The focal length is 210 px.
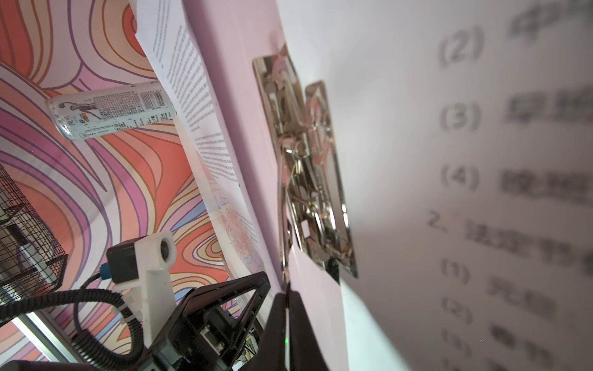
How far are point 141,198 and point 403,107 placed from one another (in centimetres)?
57.6

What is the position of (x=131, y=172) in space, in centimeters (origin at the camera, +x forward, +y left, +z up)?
(46.8, 34.6, 2.7)

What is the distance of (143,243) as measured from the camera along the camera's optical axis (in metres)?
0.190

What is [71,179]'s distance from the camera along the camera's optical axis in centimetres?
41.8

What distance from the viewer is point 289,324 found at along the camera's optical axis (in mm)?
74

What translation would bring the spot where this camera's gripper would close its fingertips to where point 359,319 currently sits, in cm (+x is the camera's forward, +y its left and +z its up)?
(0.2, -3.6, -0.7)

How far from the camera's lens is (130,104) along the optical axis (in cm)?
30.4

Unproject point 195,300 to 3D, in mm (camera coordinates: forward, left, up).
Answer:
(202, 86, -104)

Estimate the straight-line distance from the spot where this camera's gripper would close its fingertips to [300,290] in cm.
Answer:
5.8

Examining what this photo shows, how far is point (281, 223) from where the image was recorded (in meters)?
0.112

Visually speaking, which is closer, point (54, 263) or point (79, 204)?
point (54, 263)

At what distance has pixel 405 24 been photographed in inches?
1.56

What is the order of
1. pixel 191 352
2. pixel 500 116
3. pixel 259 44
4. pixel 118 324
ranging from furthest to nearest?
pixel 118 324 → pixel 191 352 → pixel 259 44 → pixel 500 116

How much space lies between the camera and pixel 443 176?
0.146 feet

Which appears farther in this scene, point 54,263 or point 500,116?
point 54,263

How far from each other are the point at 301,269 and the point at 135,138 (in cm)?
49.5

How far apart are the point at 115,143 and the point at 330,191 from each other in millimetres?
533

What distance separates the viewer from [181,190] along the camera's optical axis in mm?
531

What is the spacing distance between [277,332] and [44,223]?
54.4cm

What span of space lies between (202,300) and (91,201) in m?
0.419

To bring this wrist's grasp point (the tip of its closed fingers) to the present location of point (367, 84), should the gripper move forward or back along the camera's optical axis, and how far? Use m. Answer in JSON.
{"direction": "back", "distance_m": 0.047}

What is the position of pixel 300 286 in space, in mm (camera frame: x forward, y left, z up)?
(145, -11, -66)

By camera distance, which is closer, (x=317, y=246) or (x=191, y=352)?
(x=317, y=246)

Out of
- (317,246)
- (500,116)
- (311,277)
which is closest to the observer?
(500,116)

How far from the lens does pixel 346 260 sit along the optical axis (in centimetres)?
8.6

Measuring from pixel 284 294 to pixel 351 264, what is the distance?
31mm

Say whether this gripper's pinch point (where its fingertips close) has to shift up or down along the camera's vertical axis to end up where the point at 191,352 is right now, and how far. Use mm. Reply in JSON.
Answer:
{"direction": "down", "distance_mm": 89}
